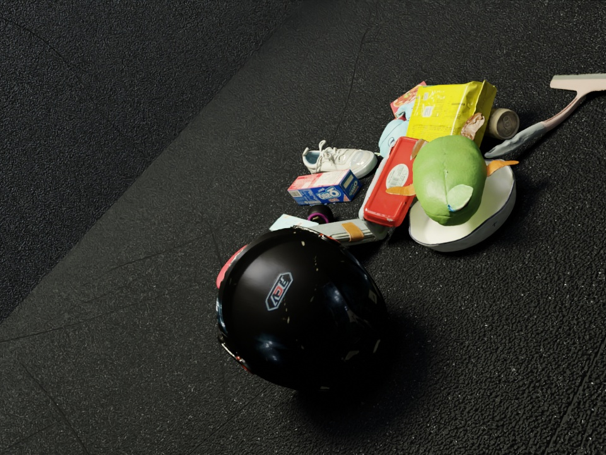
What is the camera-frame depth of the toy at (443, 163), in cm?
98.0
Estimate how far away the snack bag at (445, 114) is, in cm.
117.2
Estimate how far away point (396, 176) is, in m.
1.069
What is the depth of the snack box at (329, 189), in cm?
139.7
